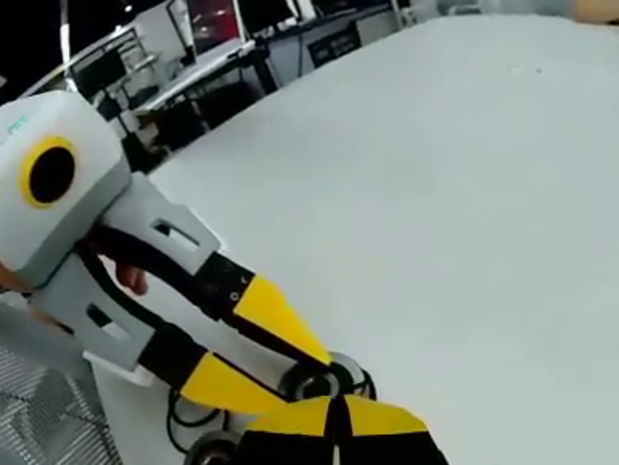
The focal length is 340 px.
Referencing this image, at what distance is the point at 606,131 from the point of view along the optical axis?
0.213 meters

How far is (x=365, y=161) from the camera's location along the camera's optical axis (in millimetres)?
308

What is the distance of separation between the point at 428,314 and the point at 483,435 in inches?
2.78

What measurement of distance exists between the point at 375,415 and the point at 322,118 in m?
0.410

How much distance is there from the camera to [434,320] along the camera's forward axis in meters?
0.161

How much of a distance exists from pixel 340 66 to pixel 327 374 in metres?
0.677

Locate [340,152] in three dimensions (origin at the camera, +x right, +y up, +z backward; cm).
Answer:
(3.1, 8.3, -34.2)

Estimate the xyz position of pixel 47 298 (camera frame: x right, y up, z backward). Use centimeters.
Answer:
(-11.9, -3.0, -11.8)

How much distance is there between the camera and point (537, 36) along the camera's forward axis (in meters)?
0.490

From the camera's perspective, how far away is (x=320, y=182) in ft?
1.006

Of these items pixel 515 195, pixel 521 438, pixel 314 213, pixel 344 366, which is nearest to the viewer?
pixel 521 438

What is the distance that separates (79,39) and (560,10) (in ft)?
19.039

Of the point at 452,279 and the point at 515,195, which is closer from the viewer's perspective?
the point at 452,279

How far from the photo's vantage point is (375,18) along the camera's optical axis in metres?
2.041

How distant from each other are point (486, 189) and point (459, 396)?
0.153 meters

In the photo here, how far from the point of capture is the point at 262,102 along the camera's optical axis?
25.23 inches

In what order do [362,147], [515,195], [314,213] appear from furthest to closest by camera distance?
1. [362,147]
2. [314,213]
3. [515,195]

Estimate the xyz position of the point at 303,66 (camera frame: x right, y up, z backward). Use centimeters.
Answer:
(-5.6, 104.1, -196.9)

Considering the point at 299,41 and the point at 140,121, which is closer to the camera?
the point at 299,41

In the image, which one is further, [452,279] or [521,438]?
[452,279]

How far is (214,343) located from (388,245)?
5.06 inches

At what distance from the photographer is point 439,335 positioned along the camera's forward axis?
6.03 inches

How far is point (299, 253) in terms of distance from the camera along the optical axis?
0.242 m
